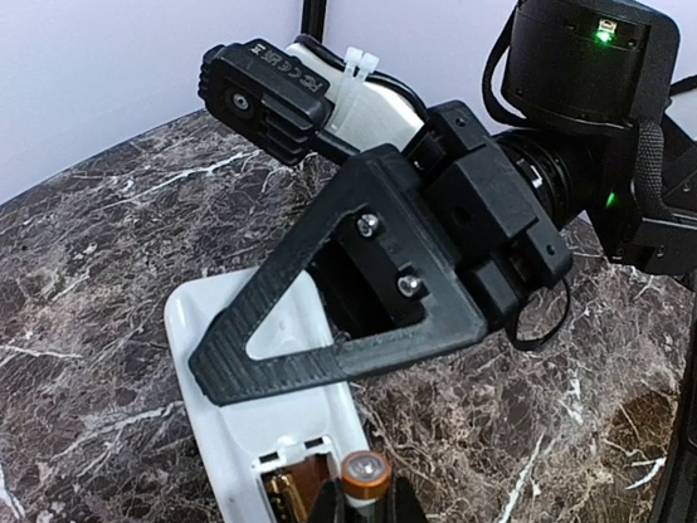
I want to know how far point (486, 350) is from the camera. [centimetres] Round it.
34 cm
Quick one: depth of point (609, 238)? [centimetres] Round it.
18 cm
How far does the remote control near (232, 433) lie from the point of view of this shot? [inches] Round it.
4 in
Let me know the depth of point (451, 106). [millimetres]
121 mm
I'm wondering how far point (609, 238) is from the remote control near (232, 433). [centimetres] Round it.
18 cm
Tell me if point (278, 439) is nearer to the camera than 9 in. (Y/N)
Y
